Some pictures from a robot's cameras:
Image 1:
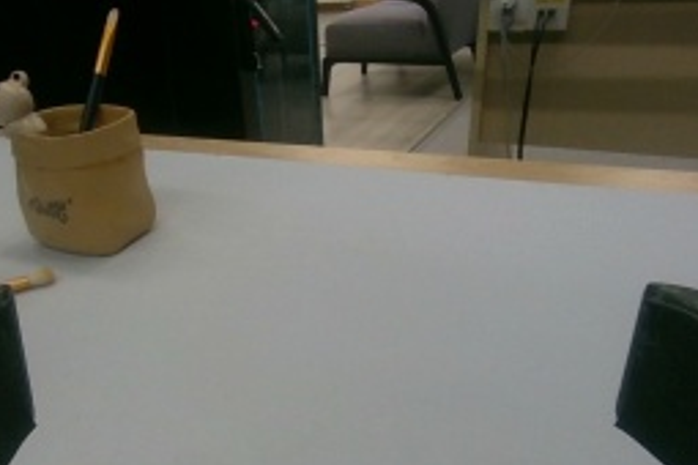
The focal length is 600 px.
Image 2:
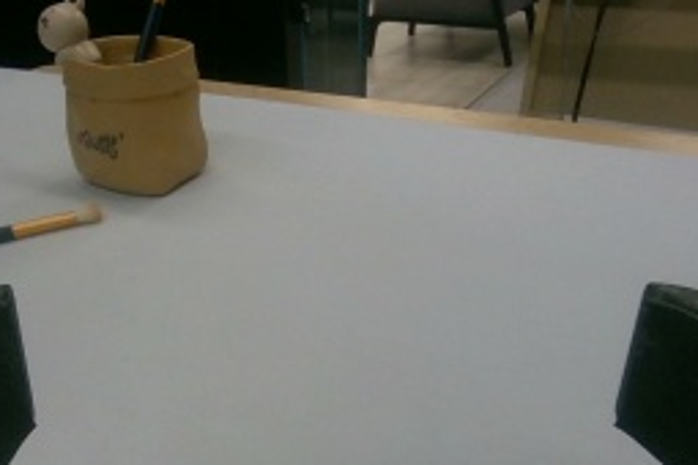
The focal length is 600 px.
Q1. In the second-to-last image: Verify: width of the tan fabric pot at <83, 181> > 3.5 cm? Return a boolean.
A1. true

